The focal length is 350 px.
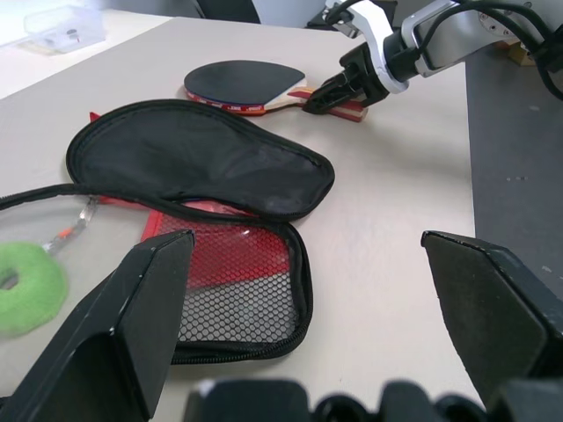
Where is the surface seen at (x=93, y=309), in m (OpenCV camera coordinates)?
(-0.034, 0.017, 0.062)

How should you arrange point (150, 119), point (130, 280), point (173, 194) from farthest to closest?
point (150, 119)
point (173, 194)
point (130, 280)

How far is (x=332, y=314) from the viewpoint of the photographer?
0.230m

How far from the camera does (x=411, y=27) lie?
1.088 feet

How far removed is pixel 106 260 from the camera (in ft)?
0.852

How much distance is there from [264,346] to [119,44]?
664 millimetres

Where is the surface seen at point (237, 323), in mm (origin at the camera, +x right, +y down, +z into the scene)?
(-26, 67, 212)

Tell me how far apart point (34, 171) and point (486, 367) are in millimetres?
410

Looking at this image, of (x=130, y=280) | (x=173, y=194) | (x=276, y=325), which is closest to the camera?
(x=130, y=280)

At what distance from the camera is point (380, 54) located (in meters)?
0.354

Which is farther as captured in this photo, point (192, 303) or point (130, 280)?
point (192, 303)

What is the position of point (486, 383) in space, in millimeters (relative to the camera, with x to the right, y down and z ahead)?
(44, 36, 72)

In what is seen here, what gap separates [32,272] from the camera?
220 millimetres

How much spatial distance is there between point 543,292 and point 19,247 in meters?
0.283

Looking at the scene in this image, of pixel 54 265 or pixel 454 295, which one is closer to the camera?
pixel 454 295

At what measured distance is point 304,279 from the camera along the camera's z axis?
239mm

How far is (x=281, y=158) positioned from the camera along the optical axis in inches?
13.96

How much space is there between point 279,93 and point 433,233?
0.389m

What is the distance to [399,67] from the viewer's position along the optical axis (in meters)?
0.354

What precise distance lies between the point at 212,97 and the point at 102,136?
0.144 meters

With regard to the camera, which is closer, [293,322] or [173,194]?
[293,322]

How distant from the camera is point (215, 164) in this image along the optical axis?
1.139 feet

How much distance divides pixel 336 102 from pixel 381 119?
0.061 m
